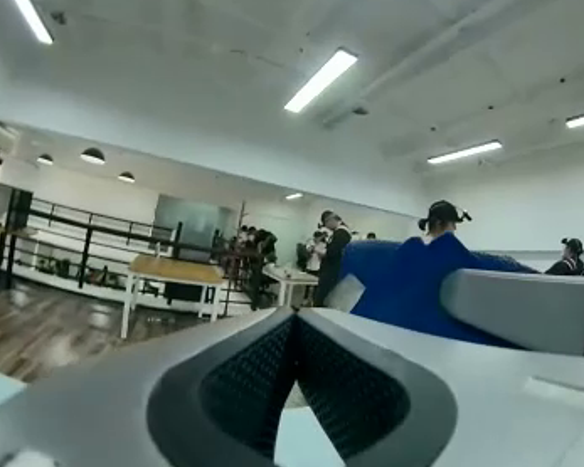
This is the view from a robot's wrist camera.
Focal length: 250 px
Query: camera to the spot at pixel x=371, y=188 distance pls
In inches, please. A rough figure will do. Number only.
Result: 187
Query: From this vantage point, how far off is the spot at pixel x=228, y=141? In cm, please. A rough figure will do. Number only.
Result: 361
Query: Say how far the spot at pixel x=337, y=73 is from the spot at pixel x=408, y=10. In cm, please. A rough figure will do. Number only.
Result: 106
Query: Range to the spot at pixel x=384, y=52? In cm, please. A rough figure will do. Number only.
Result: 236
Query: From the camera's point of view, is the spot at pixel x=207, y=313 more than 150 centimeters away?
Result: yes
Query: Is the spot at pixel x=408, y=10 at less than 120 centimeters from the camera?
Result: no
